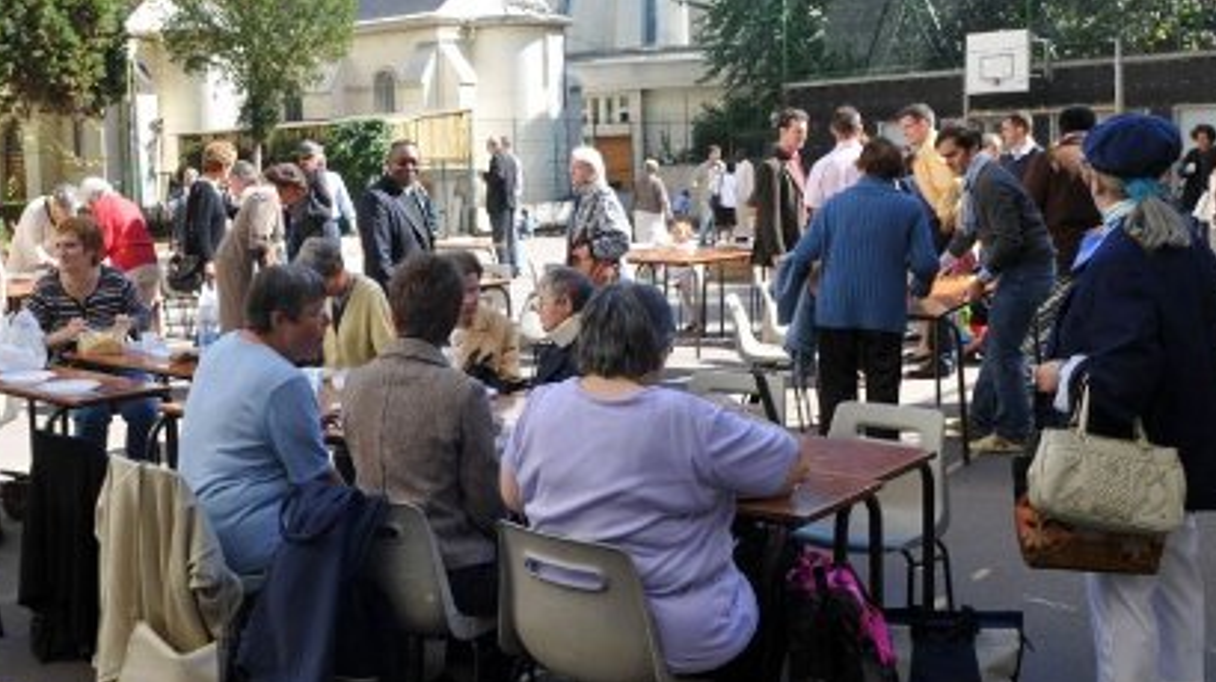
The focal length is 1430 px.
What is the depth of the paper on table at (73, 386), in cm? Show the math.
Edges: (37, 387), (100, 387)
True size ≈ 25.3 cm
Size in pixels = 100 - 37 = 63 px
Depth = focal length * true size / size in pixels = 1430 * 25.3 / 63 = 574.3 cm
